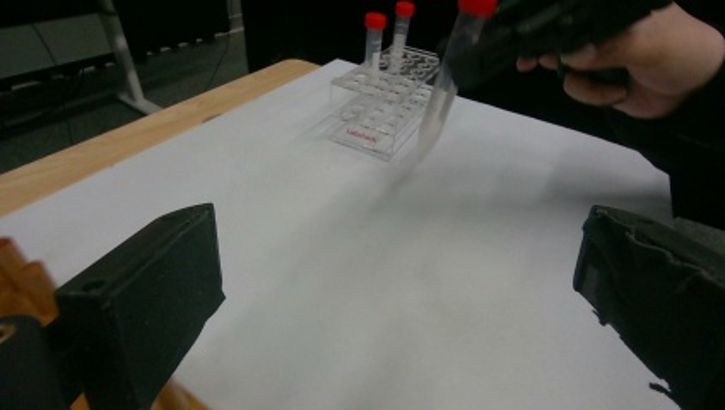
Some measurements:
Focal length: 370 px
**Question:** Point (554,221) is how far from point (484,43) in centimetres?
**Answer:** Somewhere around 20.8 centimetres.

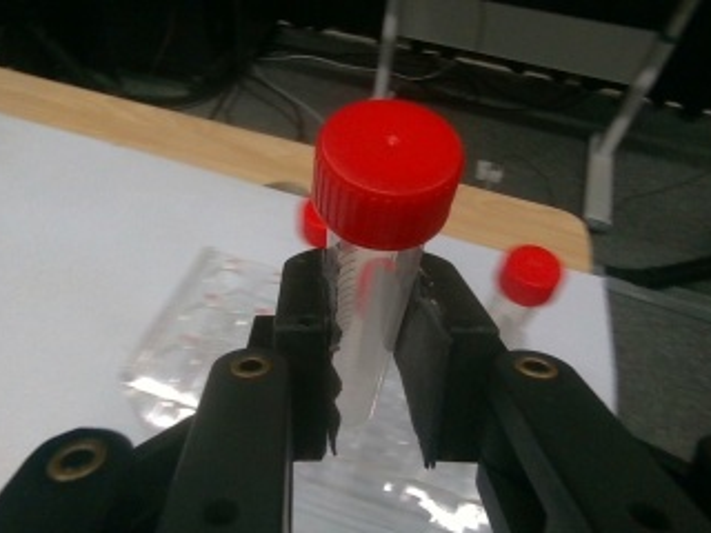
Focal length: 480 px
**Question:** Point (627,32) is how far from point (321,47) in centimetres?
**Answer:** Somewhere around 113.1 centimetres.

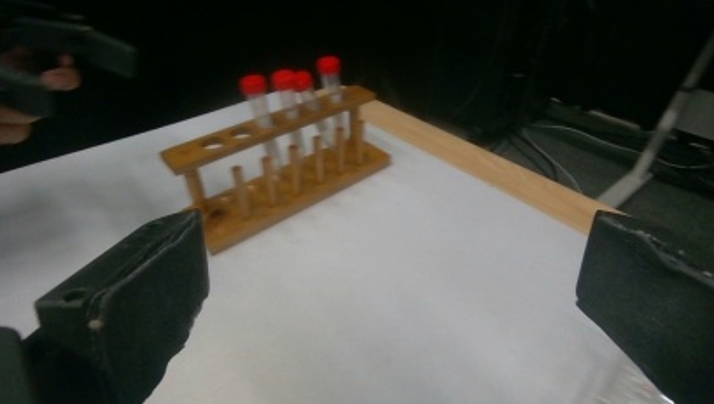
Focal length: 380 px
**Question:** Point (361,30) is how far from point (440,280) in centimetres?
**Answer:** Somewhere around 139.9 centimetres.

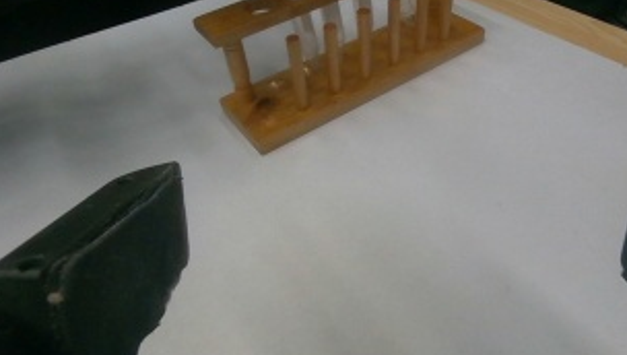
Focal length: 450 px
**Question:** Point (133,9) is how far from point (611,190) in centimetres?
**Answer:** Somewhere around 55.4 centimetres.

